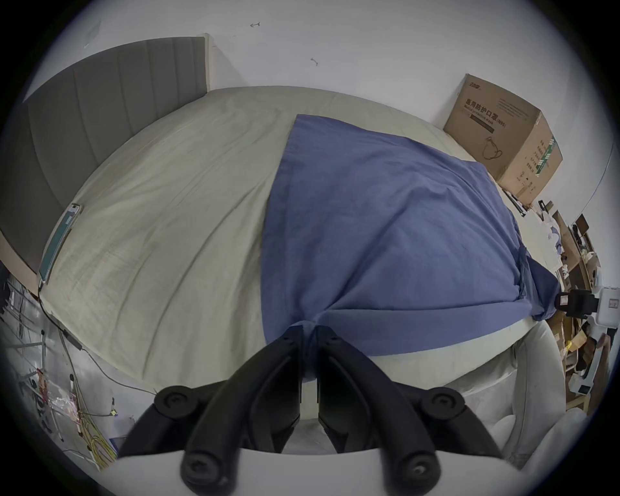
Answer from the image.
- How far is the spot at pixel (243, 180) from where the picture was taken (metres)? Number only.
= 0.213
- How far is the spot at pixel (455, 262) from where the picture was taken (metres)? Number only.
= 0.190
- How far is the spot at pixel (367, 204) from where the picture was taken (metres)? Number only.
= 0.216
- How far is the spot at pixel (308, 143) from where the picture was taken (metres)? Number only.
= 0.288
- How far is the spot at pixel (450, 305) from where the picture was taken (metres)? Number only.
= 0.160
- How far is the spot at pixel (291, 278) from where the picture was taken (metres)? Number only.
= 0.150
